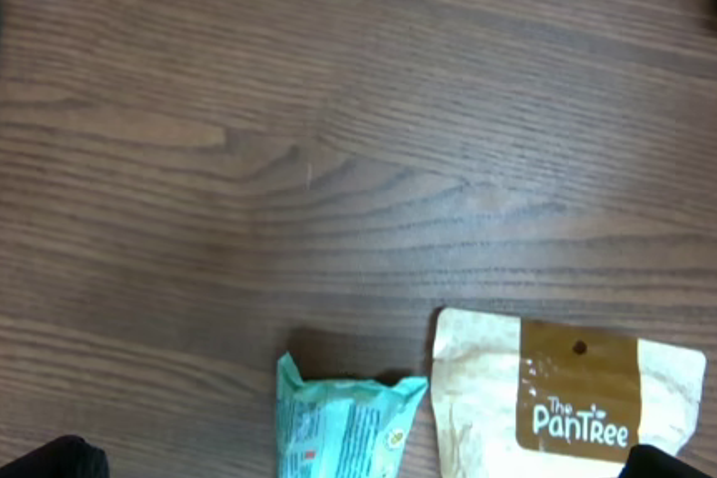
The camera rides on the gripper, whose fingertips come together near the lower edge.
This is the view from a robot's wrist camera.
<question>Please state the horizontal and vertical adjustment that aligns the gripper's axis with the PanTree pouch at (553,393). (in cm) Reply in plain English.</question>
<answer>The alignment correction needed for the PanTree pouch at (553,393) in gripper coordinates is 10.0 cm right and 10.2 cm down.</answer>
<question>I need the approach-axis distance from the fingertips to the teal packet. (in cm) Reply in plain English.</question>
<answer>The gripper's remaining advance to be level with the teal packet is 13.9 cm.</answer>
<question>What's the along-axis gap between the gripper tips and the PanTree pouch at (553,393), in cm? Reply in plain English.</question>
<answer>In the pointing direction, the distance still to close between the jaws and the PanTree pouch at (553,393) is 15.1 cm.</answer>
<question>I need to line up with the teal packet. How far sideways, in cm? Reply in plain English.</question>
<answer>The left/right gap between the gripper fingers and the teal packet measures 0.7 cm left.</answer>
